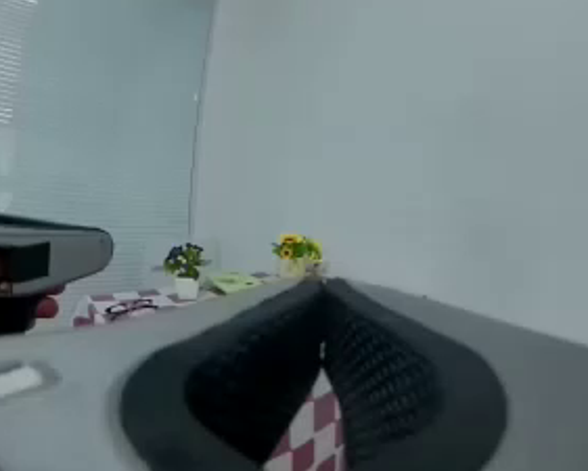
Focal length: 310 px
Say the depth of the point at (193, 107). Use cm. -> About 141 cm.
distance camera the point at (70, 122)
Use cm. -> About 106 cm.
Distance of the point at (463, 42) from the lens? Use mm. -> About 781 mm.
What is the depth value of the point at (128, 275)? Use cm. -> About 134 cm.
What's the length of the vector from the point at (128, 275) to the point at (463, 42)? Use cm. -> About 156 cm.
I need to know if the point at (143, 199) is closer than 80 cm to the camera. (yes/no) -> No.
